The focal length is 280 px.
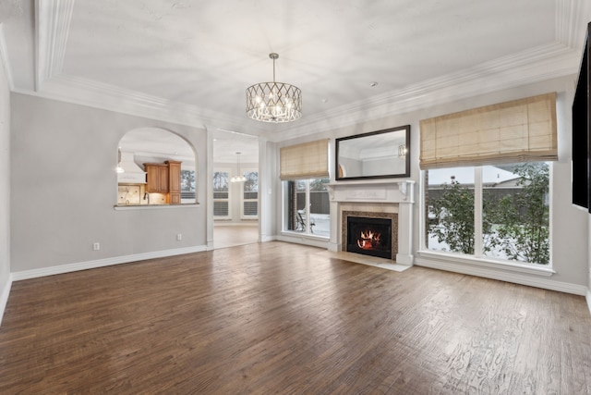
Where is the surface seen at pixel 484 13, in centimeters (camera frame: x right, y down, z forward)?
(182, -177, 266)

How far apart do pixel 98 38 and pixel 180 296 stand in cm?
302

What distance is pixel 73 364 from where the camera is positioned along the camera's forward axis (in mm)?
1905

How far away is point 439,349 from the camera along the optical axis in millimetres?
2105

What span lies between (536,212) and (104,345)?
4969 millimetres

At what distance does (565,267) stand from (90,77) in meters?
6.81

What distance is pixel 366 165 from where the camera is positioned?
210 inches

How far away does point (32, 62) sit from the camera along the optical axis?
3.28 meters

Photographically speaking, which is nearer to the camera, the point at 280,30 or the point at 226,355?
the point at 226,355

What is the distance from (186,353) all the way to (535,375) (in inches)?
94.2

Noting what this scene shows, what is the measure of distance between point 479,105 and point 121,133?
5.70m

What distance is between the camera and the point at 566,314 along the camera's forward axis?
271 centimetres

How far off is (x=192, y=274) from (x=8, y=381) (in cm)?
238

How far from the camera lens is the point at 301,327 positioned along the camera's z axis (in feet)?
7.97

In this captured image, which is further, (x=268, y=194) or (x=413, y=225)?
(x=268, y=194)

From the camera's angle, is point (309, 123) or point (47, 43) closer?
point (47, 43)

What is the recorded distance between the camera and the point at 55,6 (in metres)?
2.45

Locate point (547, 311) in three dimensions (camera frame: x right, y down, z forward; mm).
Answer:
(2527, 1141, 2773)

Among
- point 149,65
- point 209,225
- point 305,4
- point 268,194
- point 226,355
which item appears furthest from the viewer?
point 268,194

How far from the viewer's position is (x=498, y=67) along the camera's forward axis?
3.63m

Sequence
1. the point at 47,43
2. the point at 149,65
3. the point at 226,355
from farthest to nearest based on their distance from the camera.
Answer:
1. the point at 149,65
2. the point at 47,43
3. the point at 226,355

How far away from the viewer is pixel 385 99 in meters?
4.82

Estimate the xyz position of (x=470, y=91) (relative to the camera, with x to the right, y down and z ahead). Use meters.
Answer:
(2.54, -1.54, 4.01)
